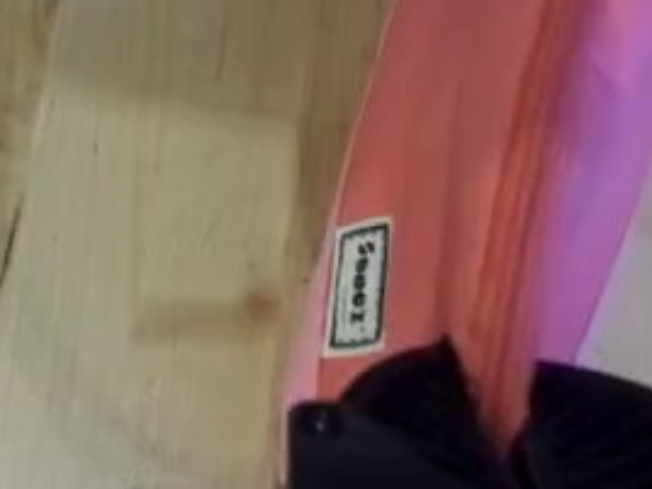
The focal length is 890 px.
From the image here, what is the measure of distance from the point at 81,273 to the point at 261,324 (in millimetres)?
61

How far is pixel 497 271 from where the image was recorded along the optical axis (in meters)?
0.191

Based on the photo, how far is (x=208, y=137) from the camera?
1.000 ft

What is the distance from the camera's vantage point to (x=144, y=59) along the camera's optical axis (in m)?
0.317

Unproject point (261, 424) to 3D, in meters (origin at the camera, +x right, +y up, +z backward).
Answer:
(-0.020, -0.055, -0.265)

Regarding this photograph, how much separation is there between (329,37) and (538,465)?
0.693 ft

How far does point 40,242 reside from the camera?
0.943ft

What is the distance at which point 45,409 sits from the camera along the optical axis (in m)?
0.265

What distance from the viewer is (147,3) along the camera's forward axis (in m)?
0.327

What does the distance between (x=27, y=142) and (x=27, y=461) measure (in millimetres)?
110

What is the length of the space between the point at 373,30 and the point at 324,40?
0.058 ft

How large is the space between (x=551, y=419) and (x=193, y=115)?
0.187 metres

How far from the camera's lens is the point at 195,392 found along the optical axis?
0.268m

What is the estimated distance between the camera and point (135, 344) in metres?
0.274

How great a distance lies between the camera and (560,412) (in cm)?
16.3

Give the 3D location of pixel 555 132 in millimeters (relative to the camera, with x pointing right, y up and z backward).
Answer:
(50, 24, -198)

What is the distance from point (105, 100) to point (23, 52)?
0.124 feet

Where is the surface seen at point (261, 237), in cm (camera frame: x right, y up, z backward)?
(-2.1, 0.2, -29.0)
